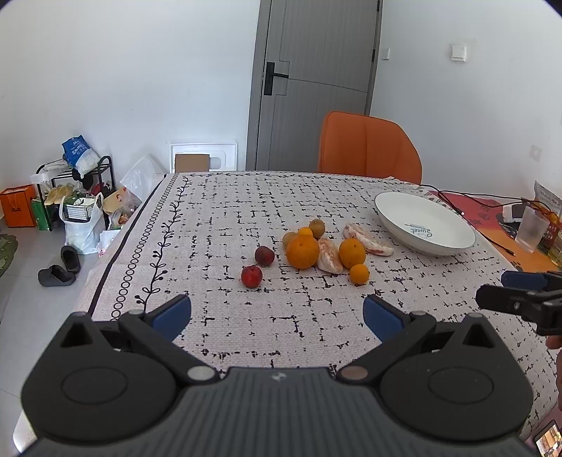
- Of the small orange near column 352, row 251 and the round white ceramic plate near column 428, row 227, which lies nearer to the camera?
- Going with the small orange.
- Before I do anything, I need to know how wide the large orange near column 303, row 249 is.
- Close to 4 centimeters.
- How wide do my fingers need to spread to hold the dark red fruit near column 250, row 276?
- It measures about 2 centimeters.
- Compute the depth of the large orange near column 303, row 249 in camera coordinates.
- It's roughly 31 centimeters from the lens.
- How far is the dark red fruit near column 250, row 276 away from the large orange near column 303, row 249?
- 7 centimeters
